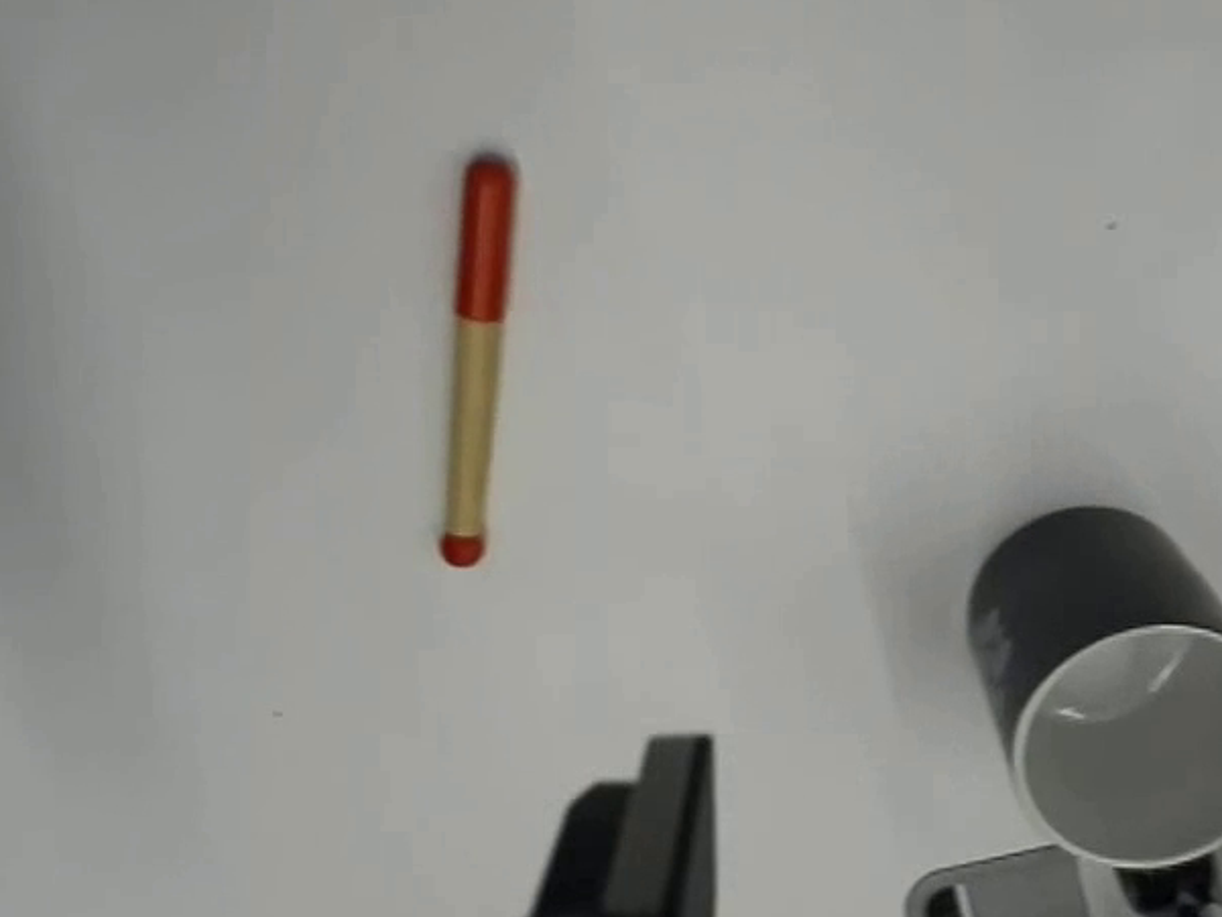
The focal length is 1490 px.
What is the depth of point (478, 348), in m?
0.46
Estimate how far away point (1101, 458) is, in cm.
50.0
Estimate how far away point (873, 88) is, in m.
0.45
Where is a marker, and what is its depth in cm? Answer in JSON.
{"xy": [486, 175], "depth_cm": 44.0}
